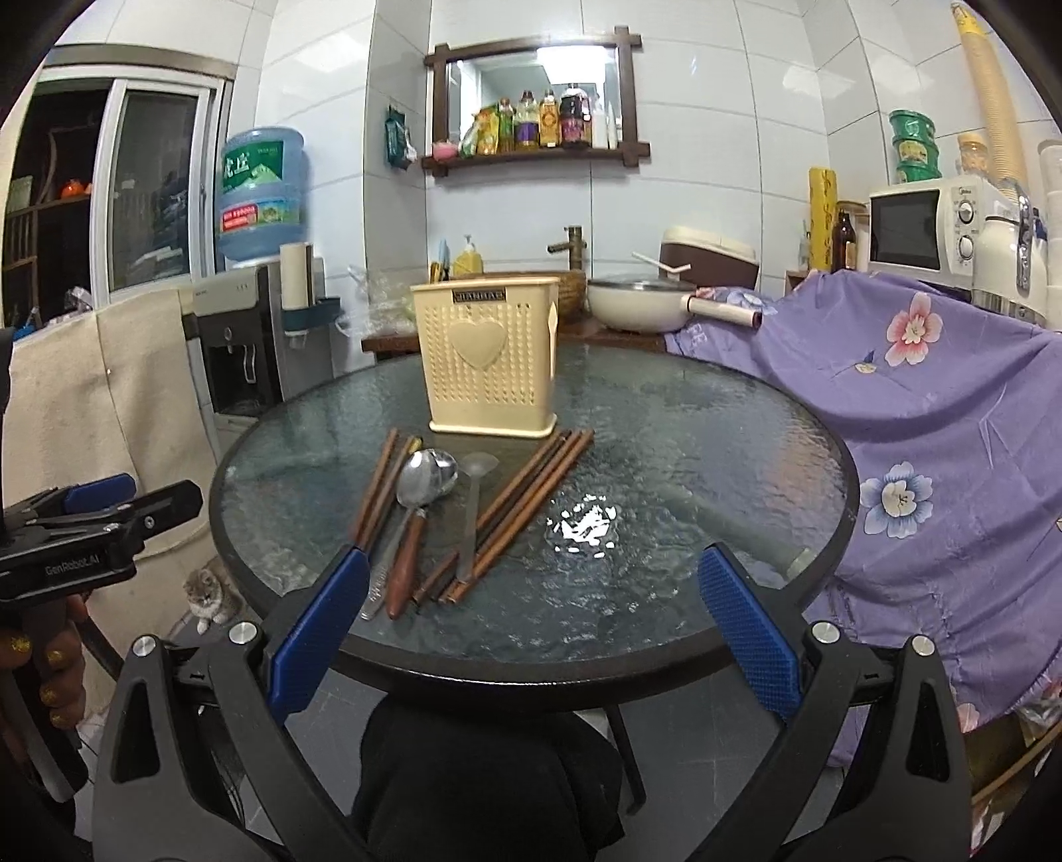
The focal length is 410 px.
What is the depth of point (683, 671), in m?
0.167
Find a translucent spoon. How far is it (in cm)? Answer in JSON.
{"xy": [473, 511], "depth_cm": 29.4}
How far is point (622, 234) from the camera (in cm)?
123.6
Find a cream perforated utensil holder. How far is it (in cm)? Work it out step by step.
Location: (490, 357)
Edges: (422, 356), (555, 356)
Apparent size = 555 - 422 = 133 px
Physical size: about 13.7 cm
Distance from the camera = focal length * physical size / apparent size = 410 * 13.7 / 133 = 42.2 cm
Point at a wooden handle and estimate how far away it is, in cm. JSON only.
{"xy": [405, 573], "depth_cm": 21.5}
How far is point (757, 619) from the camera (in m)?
0.075
